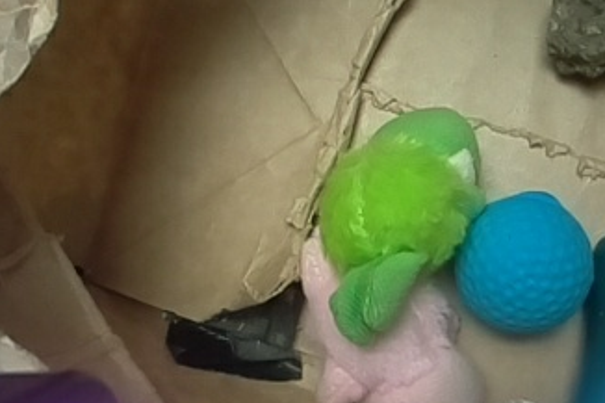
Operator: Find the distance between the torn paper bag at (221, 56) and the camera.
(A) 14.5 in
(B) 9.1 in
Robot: B
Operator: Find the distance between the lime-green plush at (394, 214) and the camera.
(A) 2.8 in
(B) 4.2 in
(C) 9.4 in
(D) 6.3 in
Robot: D
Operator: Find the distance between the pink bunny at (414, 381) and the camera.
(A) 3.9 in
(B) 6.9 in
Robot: B
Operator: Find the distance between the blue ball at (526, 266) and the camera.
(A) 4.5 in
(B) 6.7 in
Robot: B
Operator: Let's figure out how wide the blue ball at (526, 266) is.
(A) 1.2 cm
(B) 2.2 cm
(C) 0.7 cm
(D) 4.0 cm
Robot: D
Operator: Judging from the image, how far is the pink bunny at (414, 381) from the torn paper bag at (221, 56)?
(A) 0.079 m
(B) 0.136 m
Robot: B
